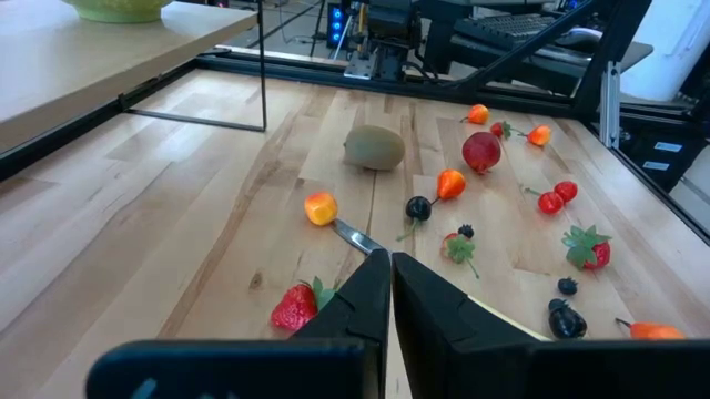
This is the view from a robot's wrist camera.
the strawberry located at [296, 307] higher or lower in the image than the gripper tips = Lower.
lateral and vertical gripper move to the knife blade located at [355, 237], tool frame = Left 1.3 cm / down 8.7 cm.
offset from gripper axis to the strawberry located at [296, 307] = Left 5.1 cm / down 9.1 cm.
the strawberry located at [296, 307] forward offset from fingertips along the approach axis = 10.4 cm.
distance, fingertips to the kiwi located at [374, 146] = 31.6 cm.
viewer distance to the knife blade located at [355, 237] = 32.9 cm.
